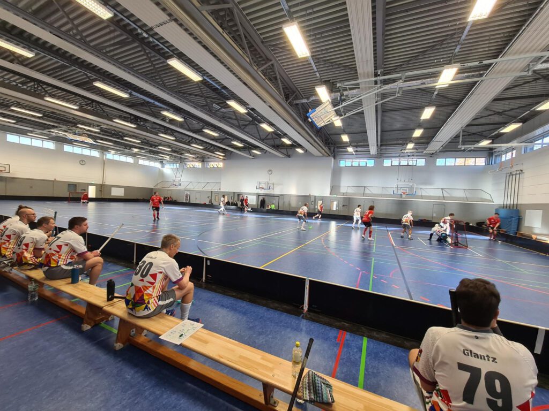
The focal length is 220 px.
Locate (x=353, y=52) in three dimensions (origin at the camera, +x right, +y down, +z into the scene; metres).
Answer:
(3.05, -5.91, 8.54)

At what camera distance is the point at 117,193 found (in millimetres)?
34594

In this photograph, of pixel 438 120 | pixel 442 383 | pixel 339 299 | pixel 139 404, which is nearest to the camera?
pixel 442 383

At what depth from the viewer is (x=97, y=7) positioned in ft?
20.7

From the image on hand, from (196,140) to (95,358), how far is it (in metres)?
26.7

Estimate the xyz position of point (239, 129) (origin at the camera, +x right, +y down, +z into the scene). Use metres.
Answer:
(-2.93, -6.33, 18.45)

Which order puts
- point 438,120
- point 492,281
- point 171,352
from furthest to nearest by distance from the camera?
point 438,120 → point 492,281 → point 171,352

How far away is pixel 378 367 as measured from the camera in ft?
9.29

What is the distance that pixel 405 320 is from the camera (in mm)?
3438

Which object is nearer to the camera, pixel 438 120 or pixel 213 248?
pixel 213 248

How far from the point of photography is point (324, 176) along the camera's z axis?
27.0 metres

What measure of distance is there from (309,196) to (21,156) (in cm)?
3418

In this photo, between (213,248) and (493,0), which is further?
(213,248)

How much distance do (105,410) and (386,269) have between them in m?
7.07

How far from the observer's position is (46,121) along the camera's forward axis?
19.5 m

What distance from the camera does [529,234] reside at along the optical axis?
14352mm

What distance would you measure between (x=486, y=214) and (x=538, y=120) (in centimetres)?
996

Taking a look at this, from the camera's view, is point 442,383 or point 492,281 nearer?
point 442,383

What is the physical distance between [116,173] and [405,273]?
40352 mm

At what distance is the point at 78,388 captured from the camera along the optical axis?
227 centimetres

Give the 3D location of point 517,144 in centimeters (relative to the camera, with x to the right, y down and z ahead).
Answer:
(1489, -373, 1355)

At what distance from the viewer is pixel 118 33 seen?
27.1 ft

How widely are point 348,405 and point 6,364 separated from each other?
147 inches
